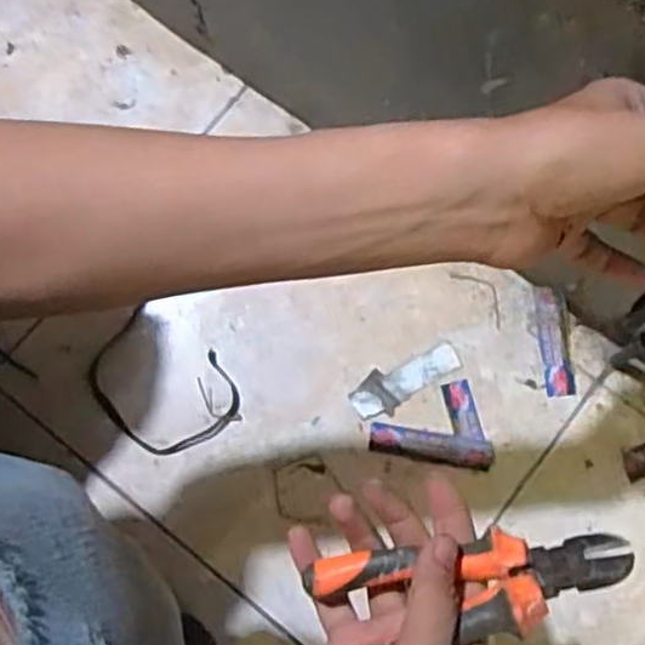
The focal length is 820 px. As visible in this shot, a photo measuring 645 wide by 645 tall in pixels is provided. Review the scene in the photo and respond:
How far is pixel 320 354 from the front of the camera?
2.252 feet

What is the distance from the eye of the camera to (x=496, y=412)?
0.68 meters

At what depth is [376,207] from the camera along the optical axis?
330mm

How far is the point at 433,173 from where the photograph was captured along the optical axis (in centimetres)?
32.5

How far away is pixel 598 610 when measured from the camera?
24.86 inches

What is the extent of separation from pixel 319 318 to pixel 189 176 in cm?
37.3

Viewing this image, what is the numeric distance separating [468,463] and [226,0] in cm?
41.0

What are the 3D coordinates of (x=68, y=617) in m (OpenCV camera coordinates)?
(-0.068, 0.079, 0.215)

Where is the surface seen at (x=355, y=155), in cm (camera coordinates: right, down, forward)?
(1.3, -6.6, 32.7)

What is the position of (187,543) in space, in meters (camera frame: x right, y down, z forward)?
(-0.109, 0.178, 0.651)

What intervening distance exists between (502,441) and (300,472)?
0.17 meters

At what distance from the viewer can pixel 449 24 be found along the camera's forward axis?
0.46 metres

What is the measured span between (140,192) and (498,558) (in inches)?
9.05

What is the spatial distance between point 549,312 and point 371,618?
0.35 metres

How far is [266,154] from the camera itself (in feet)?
1.08

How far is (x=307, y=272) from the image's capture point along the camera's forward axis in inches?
13.84

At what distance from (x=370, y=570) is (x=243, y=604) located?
10.62 inches

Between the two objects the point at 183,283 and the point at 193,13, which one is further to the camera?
the point at 193,13

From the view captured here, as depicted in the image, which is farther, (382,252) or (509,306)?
(509,306)

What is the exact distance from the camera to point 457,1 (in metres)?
0.44

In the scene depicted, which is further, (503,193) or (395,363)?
(395,363)
